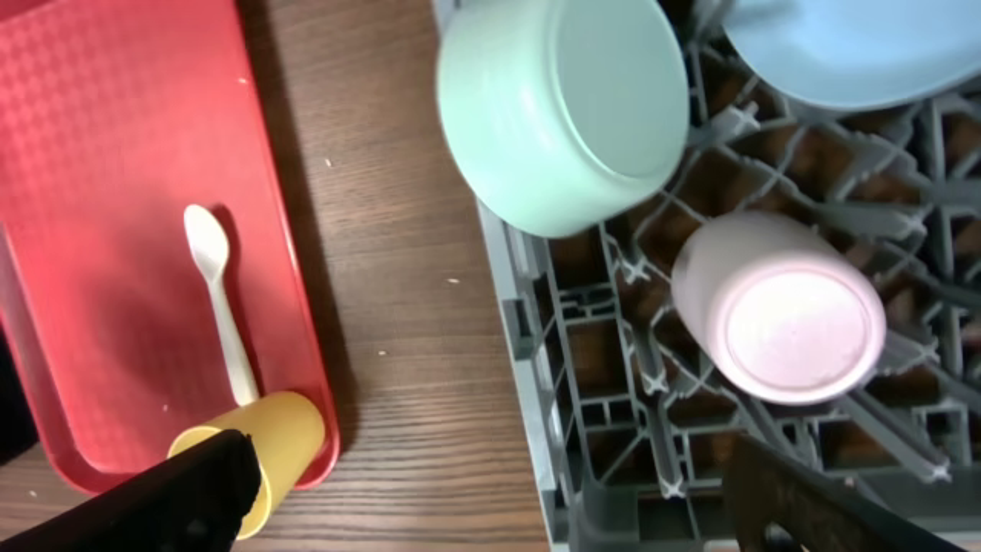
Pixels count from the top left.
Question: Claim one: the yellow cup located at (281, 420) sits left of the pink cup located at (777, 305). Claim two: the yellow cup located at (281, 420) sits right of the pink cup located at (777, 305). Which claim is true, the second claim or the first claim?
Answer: the first claim

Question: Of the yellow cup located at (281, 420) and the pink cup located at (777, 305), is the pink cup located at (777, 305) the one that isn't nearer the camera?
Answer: no

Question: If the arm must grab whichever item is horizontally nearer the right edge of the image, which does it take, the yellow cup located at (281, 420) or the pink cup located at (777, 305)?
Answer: the pink cup

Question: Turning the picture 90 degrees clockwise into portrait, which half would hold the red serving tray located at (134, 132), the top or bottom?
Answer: top

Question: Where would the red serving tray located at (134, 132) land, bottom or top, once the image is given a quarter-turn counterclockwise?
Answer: bottom

